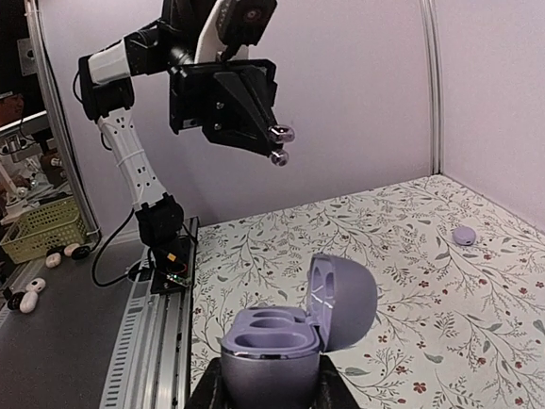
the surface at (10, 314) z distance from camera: 0.53 meters.
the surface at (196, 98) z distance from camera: 0.26 meters.
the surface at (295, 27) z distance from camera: 0.70 meters.
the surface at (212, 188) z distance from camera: 0.83 meters.
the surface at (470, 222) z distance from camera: 0.61 meters.
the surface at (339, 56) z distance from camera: 0.75 meters.
